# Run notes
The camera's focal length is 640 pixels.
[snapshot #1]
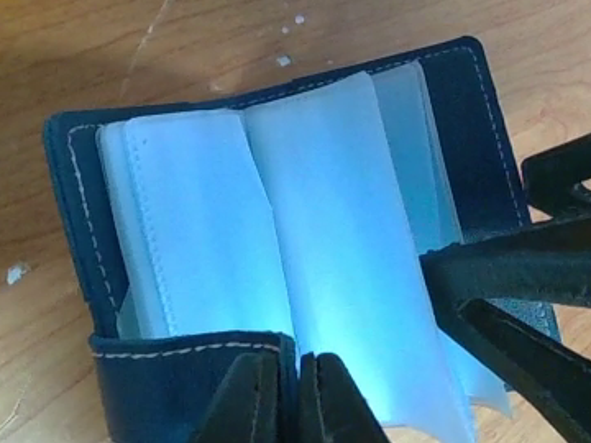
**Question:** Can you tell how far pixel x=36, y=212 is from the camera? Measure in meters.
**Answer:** 0.163

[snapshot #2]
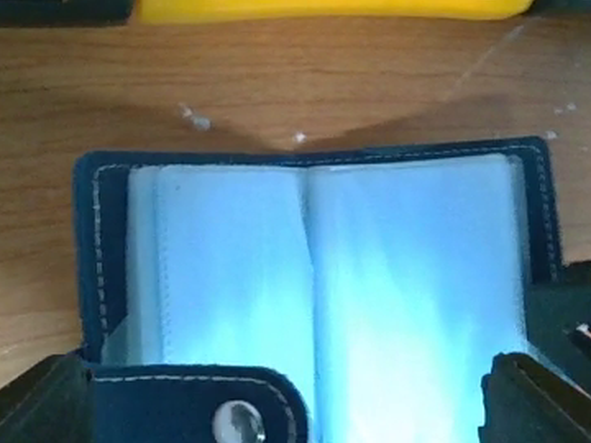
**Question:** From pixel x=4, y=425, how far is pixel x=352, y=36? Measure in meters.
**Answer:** 0.167

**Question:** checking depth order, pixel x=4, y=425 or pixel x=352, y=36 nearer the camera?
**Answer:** pixel x=4, y=425

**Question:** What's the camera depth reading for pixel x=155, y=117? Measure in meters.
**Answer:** 0.184

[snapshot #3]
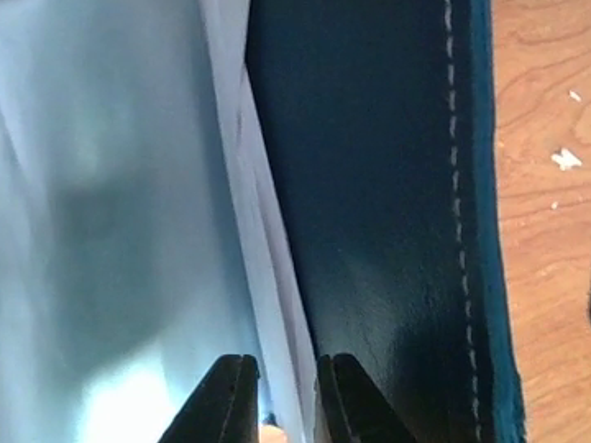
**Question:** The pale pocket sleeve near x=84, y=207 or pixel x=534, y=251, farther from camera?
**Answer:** pixel x=534, y=251

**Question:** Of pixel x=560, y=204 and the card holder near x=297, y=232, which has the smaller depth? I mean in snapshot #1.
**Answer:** card holder near x=297, y=232

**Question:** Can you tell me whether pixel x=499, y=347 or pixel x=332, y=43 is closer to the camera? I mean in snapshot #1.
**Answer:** pixel x=499, y=347

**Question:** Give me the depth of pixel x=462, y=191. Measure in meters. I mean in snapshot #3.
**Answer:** 0.077

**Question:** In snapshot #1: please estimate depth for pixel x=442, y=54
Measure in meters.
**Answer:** 0.180

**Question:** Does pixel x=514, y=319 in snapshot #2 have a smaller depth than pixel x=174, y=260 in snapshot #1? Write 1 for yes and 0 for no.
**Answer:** 0

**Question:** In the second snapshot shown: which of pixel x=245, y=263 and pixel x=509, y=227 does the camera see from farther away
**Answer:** pixel x=509, y=227

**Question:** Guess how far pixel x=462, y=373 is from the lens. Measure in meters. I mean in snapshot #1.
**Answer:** 0.174

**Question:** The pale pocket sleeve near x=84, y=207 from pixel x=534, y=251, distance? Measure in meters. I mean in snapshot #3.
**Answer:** 0.137

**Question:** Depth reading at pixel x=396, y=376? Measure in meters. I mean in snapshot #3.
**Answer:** 0.100

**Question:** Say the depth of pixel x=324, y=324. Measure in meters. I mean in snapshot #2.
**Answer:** 0.178

